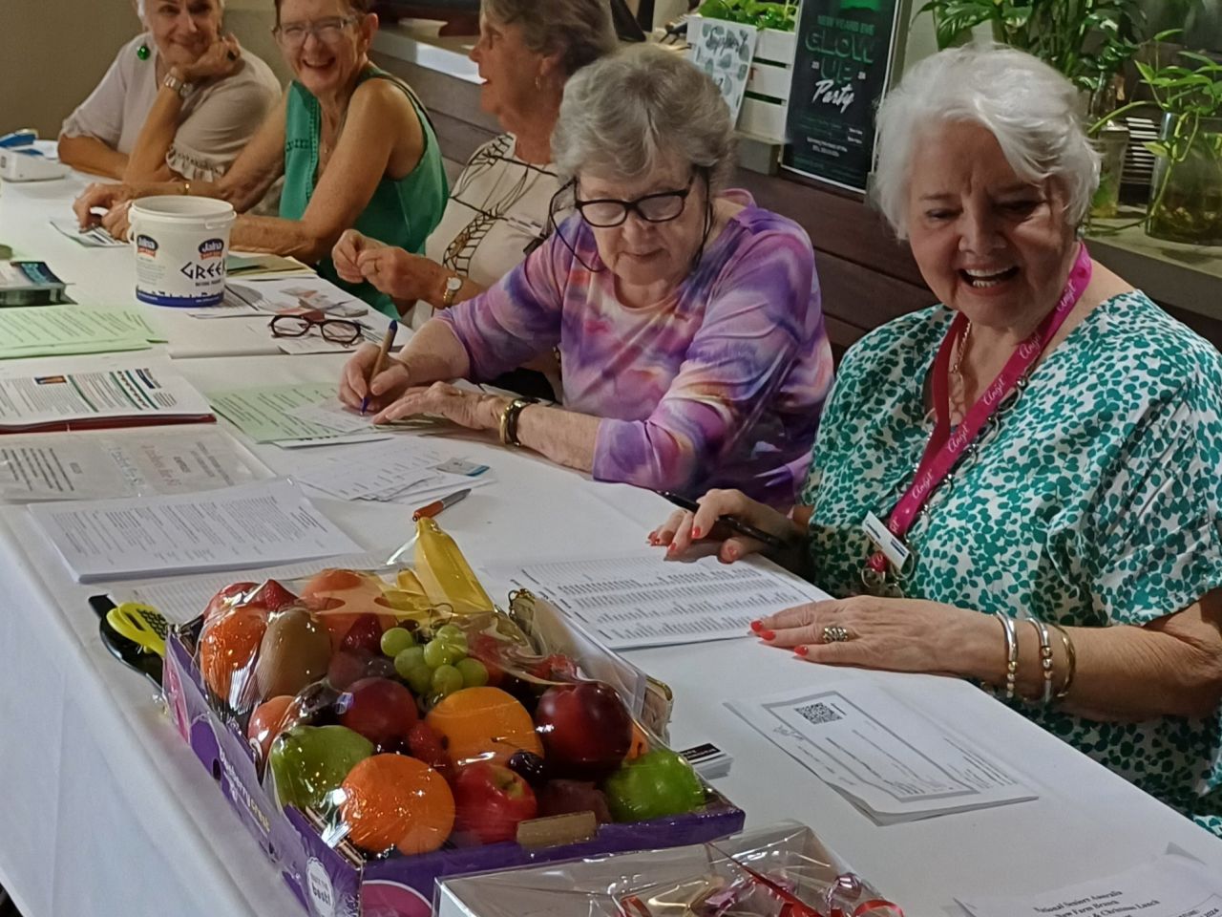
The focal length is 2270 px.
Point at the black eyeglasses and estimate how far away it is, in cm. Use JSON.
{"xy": [637, 205], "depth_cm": 222.7}
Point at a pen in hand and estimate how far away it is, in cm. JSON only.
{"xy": [727, 521], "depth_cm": 201.6}
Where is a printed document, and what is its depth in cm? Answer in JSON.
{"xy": [663, 597], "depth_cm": 187.7}
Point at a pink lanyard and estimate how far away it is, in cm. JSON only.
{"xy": [985, 404], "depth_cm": 200.8}
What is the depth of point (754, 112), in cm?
324.6
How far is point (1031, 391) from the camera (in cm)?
198.1
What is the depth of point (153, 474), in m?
2.017
